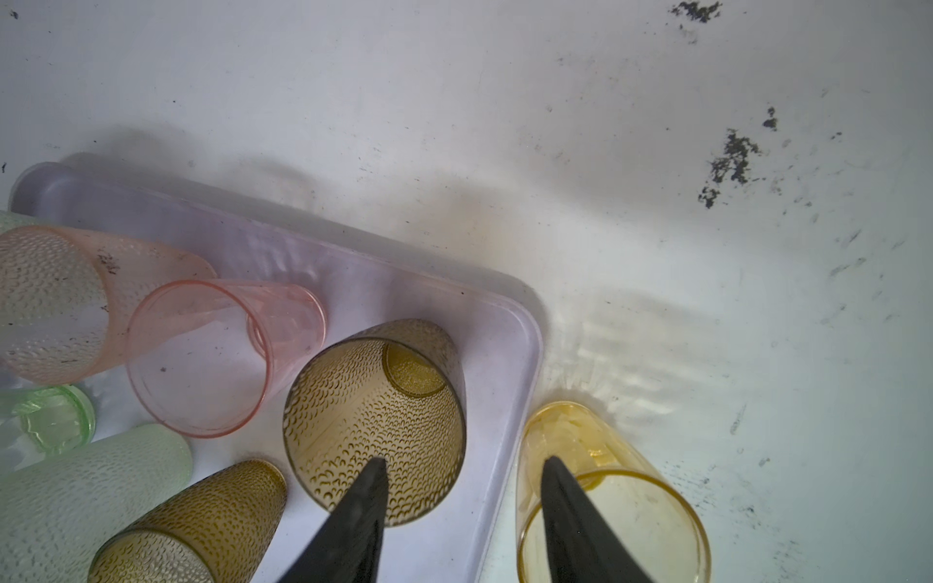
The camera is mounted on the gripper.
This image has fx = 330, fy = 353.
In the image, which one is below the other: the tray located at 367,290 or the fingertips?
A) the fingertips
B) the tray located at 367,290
A)
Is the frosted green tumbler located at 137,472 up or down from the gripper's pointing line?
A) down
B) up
A)
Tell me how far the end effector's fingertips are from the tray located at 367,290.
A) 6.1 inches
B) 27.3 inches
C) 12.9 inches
A)
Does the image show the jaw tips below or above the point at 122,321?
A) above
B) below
B)
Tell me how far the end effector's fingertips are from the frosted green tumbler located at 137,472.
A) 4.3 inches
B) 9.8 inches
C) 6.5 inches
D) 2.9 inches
B)
